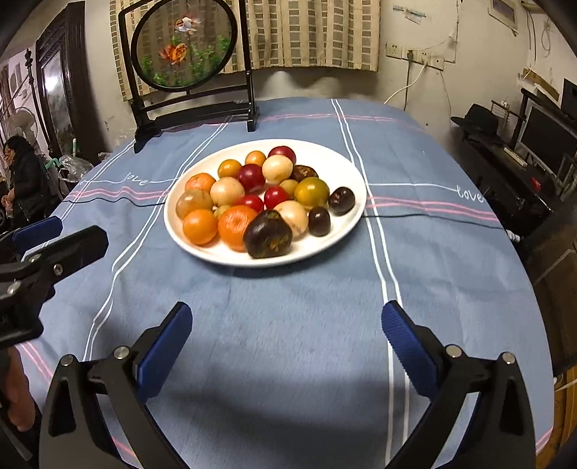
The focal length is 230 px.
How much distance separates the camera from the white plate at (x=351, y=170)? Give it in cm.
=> ~29.5 centimetres
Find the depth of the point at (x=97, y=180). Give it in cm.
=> ~40.1 centimetres
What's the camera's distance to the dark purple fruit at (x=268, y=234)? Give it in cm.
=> ~20.3 centimetres
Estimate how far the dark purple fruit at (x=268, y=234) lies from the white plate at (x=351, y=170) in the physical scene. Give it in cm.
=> ~16.3 centimetres
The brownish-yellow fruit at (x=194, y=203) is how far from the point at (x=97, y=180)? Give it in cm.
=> ~40.3 centimetres
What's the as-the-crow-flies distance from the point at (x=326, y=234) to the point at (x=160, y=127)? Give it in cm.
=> ~60.0 centimetres
